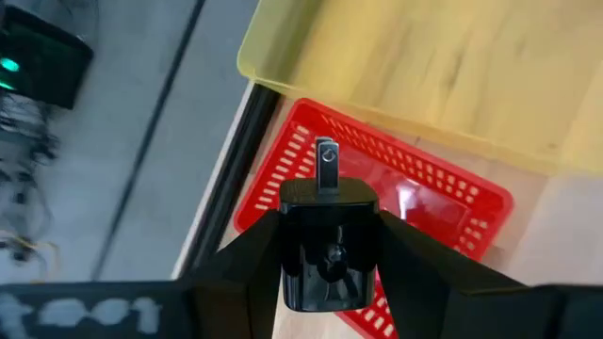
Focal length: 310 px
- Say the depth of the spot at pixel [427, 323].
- 0.07 metres.
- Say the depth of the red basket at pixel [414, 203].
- 0.22 metres.
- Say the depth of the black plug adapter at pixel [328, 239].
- 0.09 metres.
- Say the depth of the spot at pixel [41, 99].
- 2.02 metres.
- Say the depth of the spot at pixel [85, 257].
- 1.89 metres.
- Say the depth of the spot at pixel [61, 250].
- 2.03 metres.
